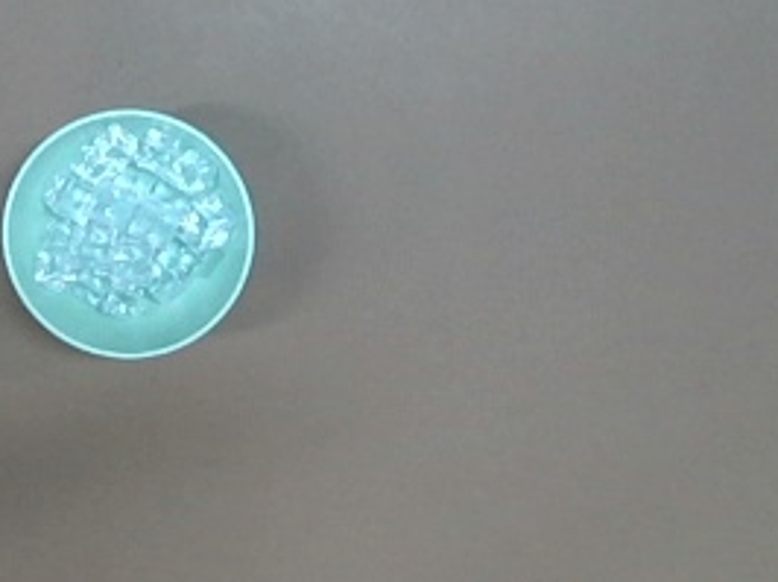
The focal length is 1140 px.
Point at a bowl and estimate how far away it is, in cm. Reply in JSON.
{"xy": [200, 305], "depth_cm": 62.5}
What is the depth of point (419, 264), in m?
0.664
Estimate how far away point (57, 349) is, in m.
0.661
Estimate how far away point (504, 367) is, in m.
0.674
